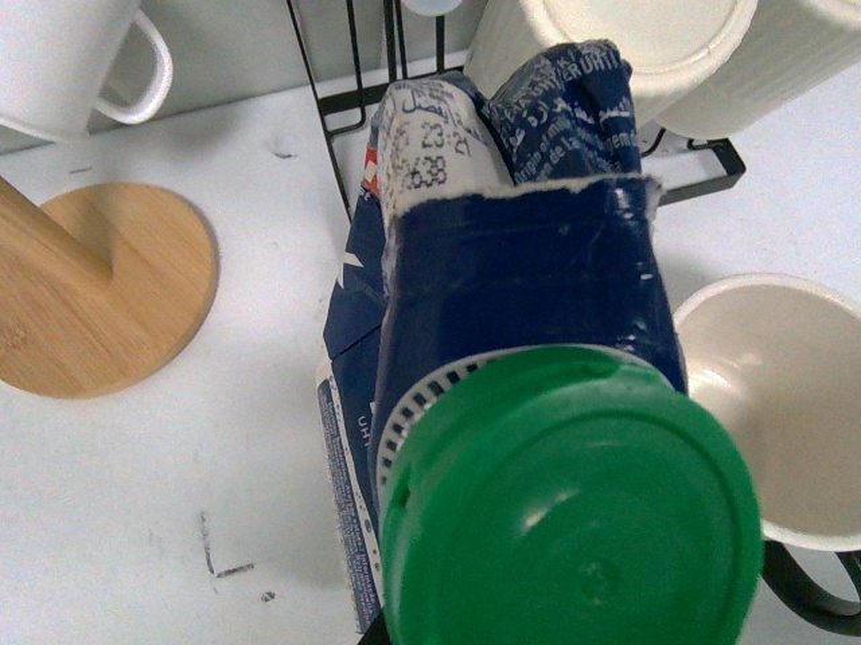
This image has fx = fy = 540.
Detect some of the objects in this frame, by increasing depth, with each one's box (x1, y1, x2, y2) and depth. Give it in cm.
white mug: [464, 0, 757, 126]; 15.4 cm
white mug: [657, 0, 861, 140]; 17.9 cm
white mug: [0, 0, 172, 141]; 18.0 cm
white mug: [674, 274, 861, 636]; 22.6 cm
wooden mug holder: [0, 177, 217, 398]; 27.5 cm
black wire rack: [285, 0, 747, 645]; 33.0 cm

